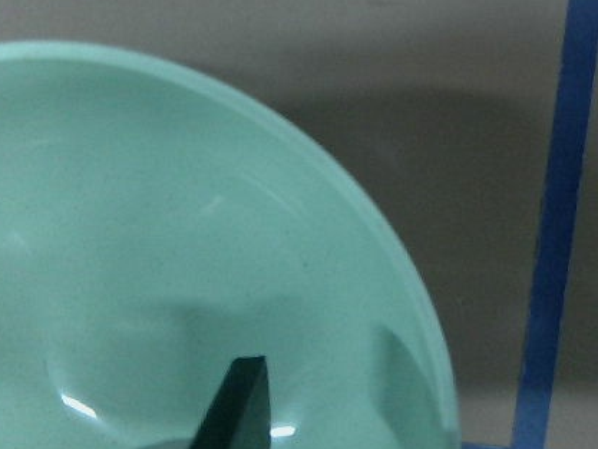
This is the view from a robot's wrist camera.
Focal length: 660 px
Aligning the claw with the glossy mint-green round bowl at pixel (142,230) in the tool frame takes 82 millimetres left and 29 millimetres up.
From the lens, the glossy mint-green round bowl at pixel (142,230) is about 181 millimetres away.
